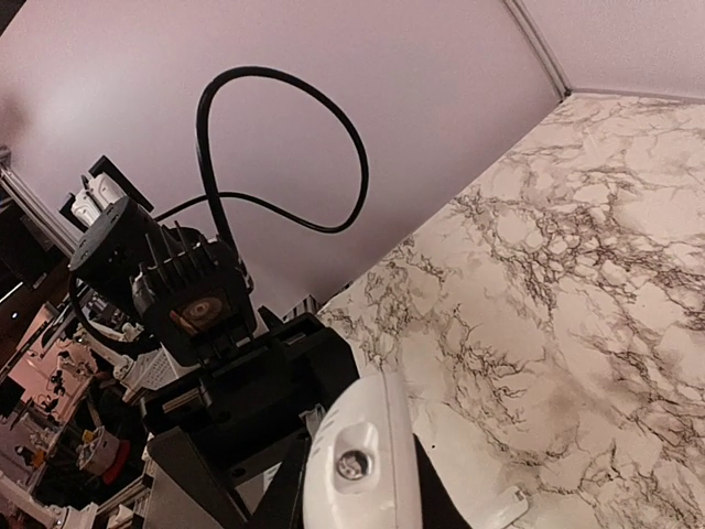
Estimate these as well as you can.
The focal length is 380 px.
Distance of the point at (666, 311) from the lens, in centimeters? approx. 25.0 cm
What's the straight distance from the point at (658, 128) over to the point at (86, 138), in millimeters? approx. 977 mm
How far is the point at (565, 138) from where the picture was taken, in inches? approx. 21.6 in
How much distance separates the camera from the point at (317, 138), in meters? approx. 0.677 m
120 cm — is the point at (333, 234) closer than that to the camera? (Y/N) Y
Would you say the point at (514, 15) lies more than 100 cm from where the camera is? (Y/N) N
